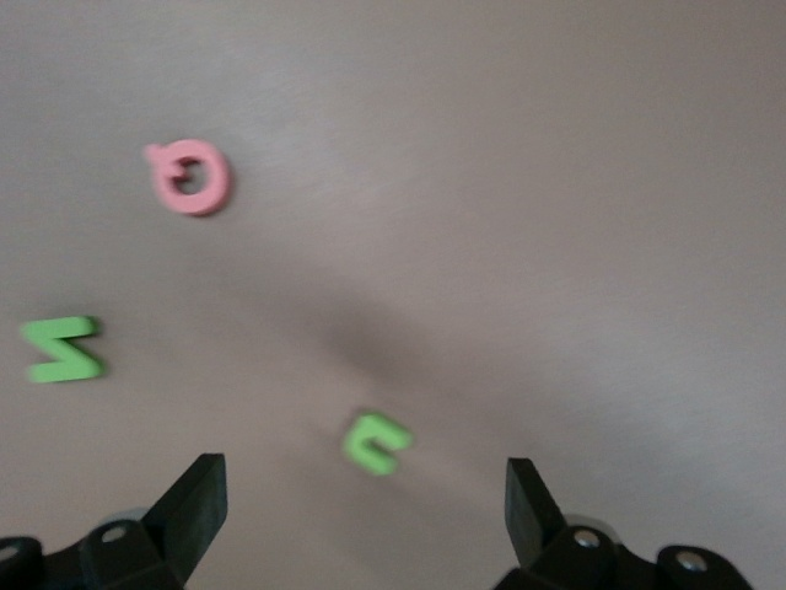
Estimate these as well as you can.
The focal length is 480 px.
(1) If the picture were reflected across its vertical centre line, is the pink round letter @ (190, 178) then to the right or left of the green Z-like letter @ (62, 349)?
Solution: Left.
(2) If this image were projected onto a thin screen and watched from behind the screen, would the green Z-like letter @ (62, 349) appear to the right or left of the small green C-shaped letter @ (375, 440)?
Solution: Right.
(3) When a scanner sweeps this picture from top to bottom, does it reach the small green C-shaped letter @ (375, 440) later than the pink round letter @ (190, 178)?
Solution: Yes.
(4) Suppose the robot spins its wrist half a turn around the camera's viewing axis. Would the small green C-shaped letter @ (375, 440) then appear right or left of the pink round letter @ (190, 178)?
Solution: Left.
